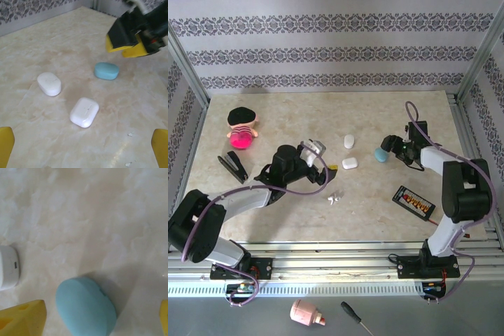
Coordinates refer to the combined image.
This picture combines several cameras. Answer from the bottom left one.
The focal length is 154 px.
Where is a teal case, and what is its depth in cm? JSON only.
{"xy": [85, 308], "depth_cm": 12.1}
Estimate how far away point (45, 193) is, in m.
0.185
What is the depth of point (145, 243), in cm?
12.4
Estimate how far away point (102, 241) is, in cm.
14.4
